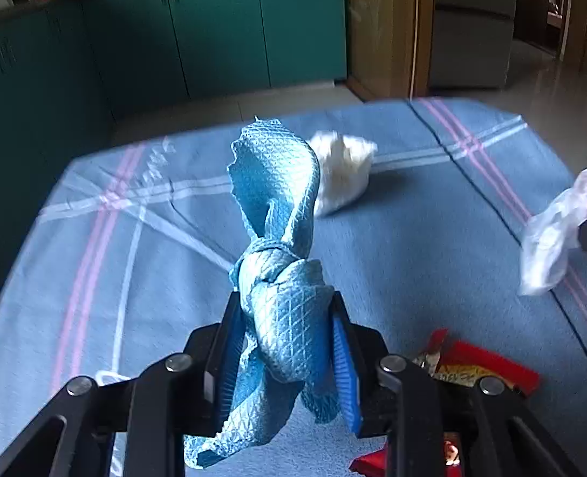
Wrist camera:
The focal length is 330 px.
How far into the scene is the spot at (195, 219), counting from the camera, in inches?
About 9.8 inches.
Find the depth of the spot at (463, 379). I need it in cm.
About 12.8 centimetres.
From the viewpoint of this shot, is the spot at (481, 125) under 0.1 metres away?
Nope.
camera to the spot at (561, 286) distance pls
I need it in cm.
About 17.7 centimetres.
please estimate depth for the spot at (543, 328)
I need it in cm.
About 15.9 centimetres.
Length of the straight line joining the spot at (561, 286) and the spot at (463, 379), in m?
About 0.126 metres.
